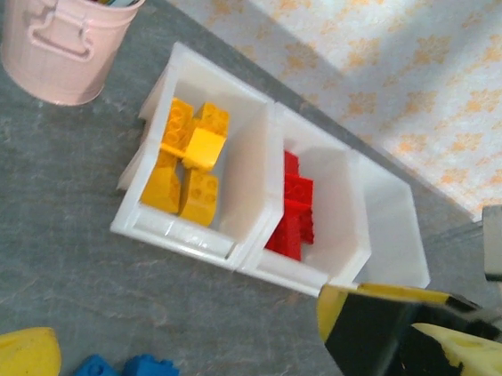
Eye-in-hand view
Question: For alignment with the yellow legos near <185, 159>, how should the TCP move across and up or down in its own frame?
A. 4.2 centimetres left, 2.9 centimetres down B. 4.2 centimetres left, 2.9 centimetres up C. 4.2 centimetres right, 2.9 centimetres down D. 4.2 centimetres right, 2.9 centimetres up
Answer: A

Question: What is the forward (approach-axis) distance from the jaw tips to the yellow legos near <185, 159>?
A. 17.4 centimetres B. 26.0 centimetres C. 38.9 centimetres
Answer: B

